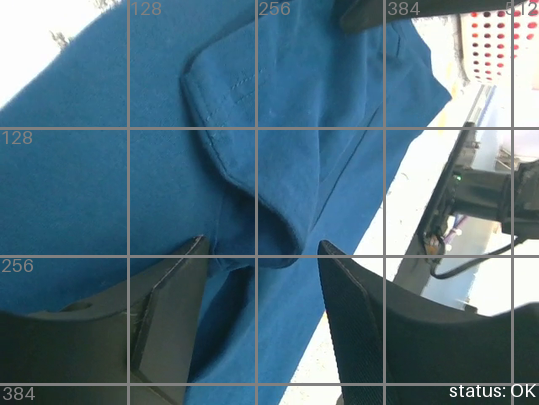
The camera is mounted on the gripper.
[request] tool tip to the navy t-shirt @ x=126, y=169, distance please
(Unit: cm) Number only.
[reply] 6.6
